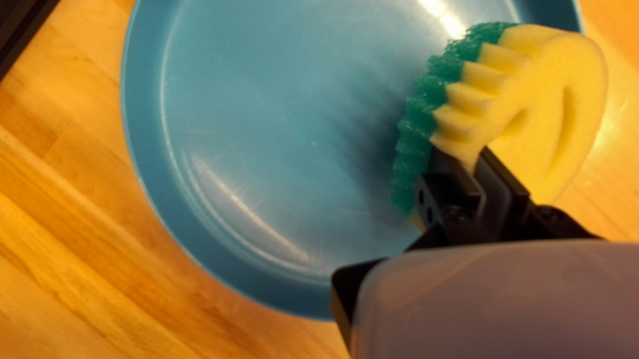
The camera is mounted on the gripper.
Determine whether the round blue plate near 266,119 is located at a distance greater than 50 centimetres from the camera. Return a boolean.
False
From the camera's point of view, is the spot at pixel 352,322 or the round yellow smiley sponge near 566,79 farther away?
The round yellow smiley sponge near 566,79
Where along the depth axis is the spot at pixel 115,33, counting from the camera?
21.3 centimetres
